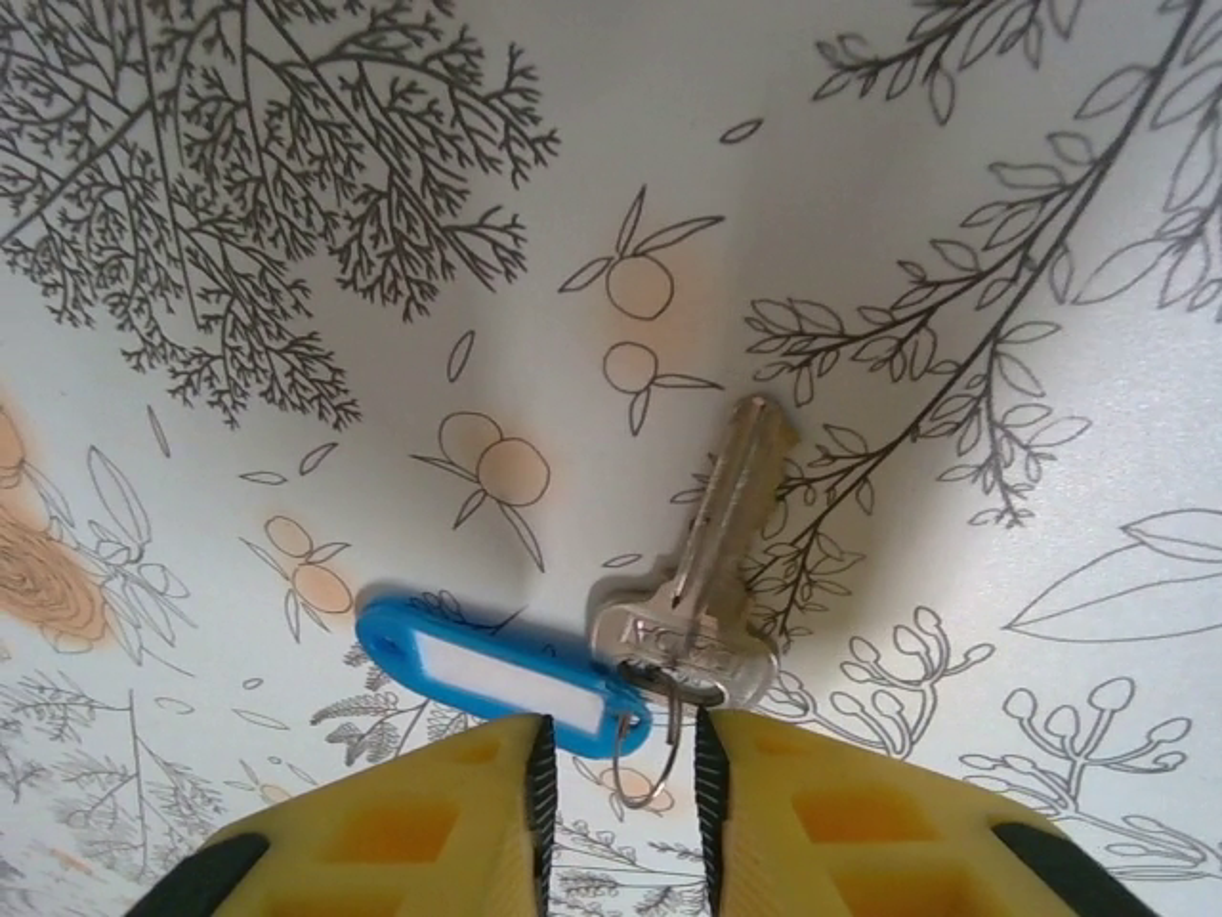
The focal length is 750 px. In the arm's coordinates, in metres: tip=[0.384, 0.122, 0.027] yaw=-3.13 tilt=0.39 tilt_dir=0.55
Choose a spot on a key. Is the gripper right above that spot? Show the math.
Key: pixel (680, 639)
Spot straight below the gripper: (657, 657)
Error right in the picture ≈ 0.003 m
Error up in the picture ≈ 0.005 m
Picture right, in the arm's axes = (cos(yaw), sin(yaw)) = (cos(-3.13), sin(-3.13)) = (-1.000, -0.012)
Picture up, in the arm's axes = (-sin(yaw), cos(yaw)) = (0.012, -1.000)
Move = error right · picture right + error up · picture up = 0.003 · (-1.000, -0.012) + 0.005 · (0.012, -1.000) = (-0.003, -0.005) m
Goal = tip + move = (0.384, 0.122) + (-0.003, -0.005) = (0.381, 0.117) m
Length of the move = √((-0.003)² + (-0.005)²) = 0.006 m
Lined up (within 0.02 m)? 0.006 < 0.02, so yes
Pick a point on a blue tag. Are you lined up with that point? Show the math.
Blue tag: pixel (472, 669)
Spot straight below the gripper: (657, 657)
Error right in the picture ≈ -0.030 m
Error up in the picture ≈ -0.013 m
Picture right, in the arm's axes = (cos(yaw), sin(yaw)) = (cos(-3.13), sin(-3.13)) = (-1.000, -0.012)
Picture up, in the arm's axes = (-sin(yaw), cos(yaw)) = (0.012, -1.000)
Move = error right · picture right + error up · picture up = -0.030 · (-1.000, -0.012) + (-0.013) · (0.012, -1.000) = (0.030, 0.013) m
Goal = tip + move = (0.384, 0.122) + (0.030, 0.013) = (0.414, 0.135) m
Length of the move = √(0.030² + 0.013²) = 0.033 m
Lined up (within 0.02 m)? 0.033 ≥ 0.02, so no
